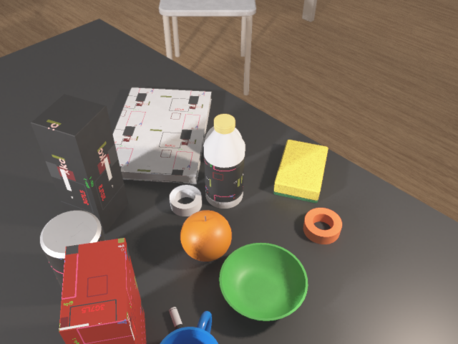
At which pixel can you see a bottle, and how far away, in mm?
(224, 163), 655 mm

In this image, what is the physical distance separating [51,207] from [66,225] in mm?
184

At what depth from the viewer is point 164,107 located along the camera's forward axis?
0.883 metres

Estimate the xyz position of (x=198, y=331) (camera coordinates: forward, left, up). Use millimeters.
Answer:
(494, 34, -176)

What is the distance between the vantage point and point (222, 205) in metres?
0.721

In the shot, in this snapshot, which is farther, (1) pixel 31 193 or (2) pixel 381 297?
(1) pixel 31 193

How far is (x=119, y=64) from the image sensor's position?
3.376ft

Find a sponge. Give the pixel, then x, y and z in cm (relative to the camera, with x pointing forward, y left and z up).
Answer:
(300, 171), at (74.7, -12.0, 0.1)

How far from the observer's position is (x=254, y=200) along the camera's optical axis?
740 mm

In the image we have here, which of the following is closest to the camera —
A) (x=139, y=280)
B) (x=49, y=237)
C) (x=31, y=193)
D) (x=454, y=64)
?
(x=49, y=237)

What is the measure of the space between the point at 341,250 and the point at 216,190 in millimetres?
210

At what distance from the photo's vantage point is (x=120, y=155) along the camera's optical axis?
78.6 cm

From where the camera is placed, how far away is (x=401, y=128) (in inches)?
84.54

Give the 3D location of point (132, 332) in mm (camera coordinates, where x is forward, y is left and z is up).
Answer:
(437, 94, -156)

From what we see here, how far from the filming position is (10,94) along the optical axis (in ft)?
3.085

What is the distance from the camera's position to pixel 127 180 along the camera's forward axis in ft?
2.519

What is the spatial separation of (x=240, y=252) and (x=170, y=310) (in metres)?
0.123

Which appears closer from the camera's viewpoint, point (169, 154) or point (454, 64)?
point (169, 154)

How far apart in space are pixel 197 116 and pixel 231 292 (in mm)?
381
